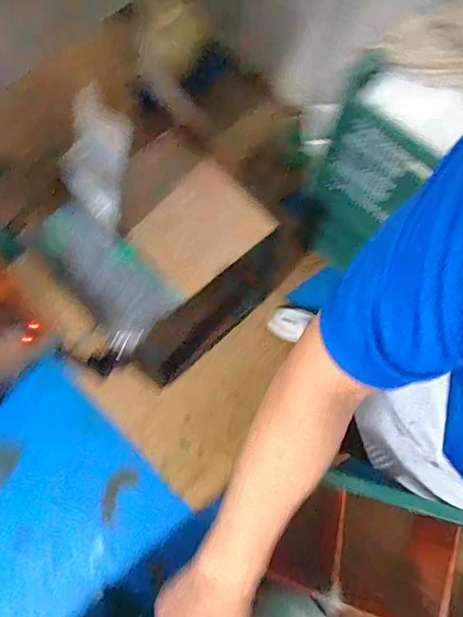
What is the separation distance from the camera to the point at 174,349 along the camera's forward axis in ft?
4.010

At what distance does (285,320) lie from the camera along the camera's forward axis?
1209 mm

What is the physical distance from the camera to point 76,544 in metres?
1.066

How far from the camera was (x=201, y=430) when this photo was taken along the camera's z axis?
3.787 feet

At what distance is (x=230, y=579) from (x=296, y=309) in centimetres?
90.8

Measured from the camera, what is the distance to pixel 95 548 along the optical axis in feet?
3.481

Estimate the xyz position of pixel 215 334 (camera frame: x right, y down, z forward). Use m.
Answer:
(-0.049, 0.084, 1.272)

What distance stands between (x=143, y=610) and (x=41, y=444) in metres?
0.528

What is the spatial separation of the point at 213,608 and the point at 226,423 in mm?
837

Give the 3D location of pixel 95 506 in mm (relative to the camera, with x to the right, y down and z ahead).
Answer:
(-382, 556, 1129)

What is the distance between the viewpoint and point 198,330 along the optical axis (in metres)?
1.249

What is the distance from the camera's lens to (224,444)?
1.143 m

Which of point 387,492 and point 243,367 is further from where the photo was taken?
point 243,367

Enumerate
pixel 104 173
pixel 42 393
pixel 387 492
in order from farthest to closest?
1. pixel 42 393
2. pixel 104 173
3. pixel 387 492

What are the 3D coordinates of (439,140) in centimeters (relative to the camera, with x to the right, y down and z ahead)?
(51.8, -42.0, 99.9)

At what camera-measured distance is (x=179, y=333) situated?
4.046ft

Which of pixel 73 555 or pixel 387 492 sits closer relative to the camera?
pixel 387 492

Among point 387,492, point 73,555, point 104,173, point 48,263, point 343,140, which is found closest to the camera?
point 387,492

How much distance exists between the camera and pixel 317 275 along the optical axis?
4.206 ft

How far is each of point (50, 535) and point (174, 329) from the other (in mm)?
660

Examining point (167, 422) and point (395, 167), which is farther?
point (167, 422)

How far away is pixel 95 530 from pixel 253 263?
88.3 cm

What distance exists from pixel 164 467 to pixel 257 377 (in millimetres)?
371
